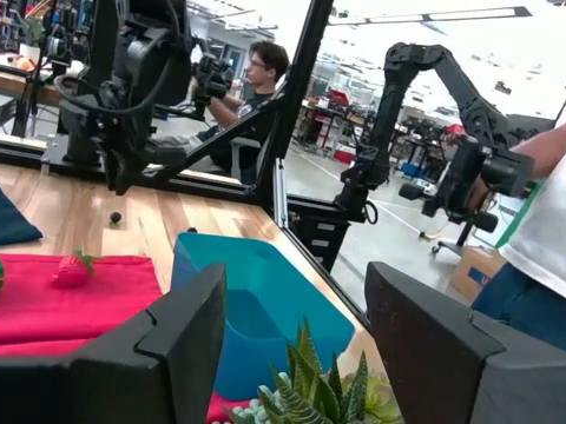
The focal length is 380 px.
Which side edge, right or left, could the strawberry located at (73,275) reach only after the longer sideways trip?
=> right
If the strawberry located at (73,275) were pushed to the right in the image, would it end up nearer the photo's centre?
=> yes
